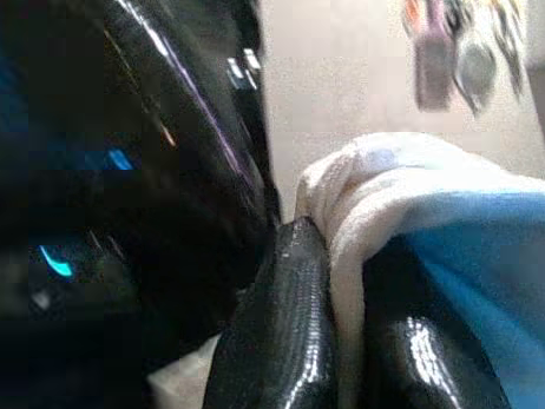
depth of point x=457, y=342
In centimeters, please. Number only. 5.8
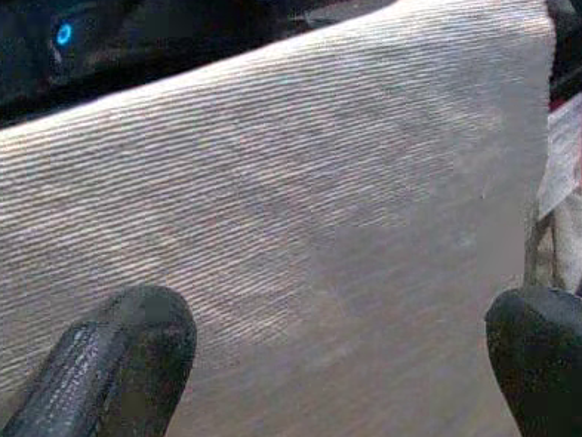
depth of point x=74, y=86
In centimeters, please. Number only. 58.4
